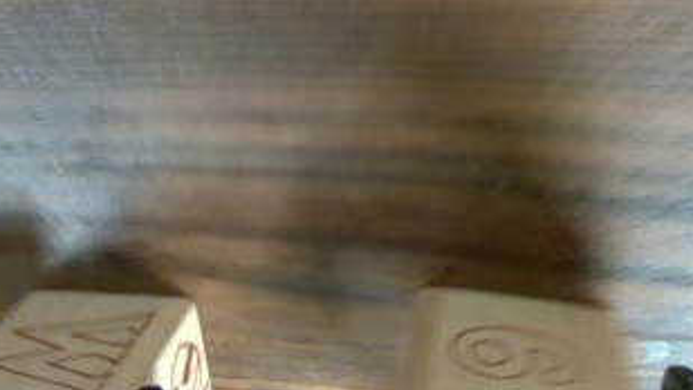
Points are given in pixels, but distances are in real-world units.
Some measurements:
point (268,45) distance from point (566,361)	59 millimeters
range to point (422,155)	104 millimeters
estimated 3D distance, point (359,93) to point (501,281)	36 millimeters
